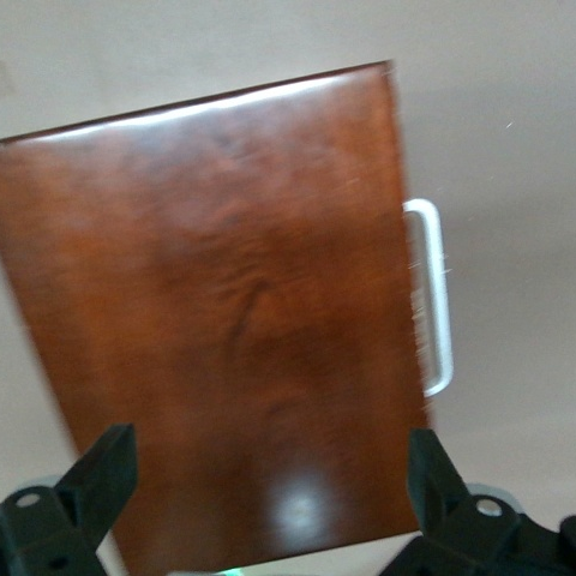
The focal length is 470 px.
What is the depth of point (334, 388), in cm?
32.7
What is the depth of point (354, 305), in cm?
30.8
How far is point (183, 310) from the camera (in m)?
0.303
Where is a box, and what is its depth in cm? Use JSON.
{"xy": [215, 311], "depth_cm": 30.4}
